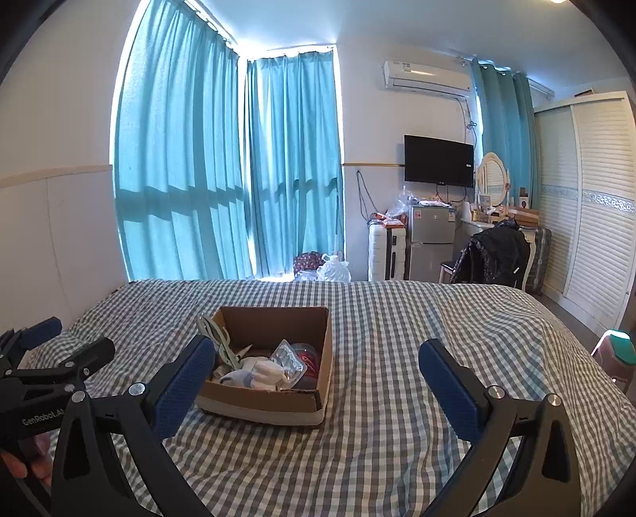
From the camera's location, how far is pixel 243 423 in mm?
321

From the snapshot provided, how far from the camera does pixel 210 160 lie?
4.901 ft

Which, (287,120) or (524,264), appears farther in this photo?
(287,120)

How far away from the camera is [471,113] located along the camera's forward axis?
1710 mm

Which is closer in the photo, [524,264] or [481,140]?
[524,264]

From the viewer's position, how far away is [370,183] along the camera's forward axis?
6.854 feet

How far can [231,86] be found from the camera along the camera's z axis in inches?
63.68

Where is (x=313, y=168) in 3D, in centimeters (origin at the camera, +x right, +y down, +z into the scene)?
(-4.0, -93.9, 220.4)

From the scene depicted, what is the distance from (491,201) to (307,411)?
2426 mm

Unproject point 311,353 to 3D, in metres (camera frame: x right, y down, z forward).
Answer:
(-0.011, 0.145, 0.398)

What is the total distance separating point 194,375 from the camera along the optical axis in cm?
8.4

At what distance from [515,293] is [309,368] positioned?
66.6 cm

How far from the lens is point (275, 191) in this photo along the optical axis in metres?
2.267

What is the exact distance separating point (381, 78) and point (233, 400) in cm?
252.8

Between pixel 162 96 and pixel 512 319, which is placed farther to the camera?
pixel 162 96

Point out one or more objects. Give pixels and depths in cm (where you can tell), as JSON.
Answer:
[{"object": "box", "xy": [274, 398], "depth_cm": 27.6}, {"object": "suitcase", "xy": [384, 255], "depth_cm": 185.5}, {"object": "hanger", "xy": [217, 342]}, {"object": "dark jacket", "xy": [493, 255], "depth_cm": 106.5}, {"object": "checked bed", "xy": [417, 318], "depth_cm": 52.2}]

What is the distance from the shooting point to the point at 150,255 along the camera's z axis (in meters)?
1.023

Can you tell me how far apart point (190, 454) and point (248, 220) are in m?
2.198
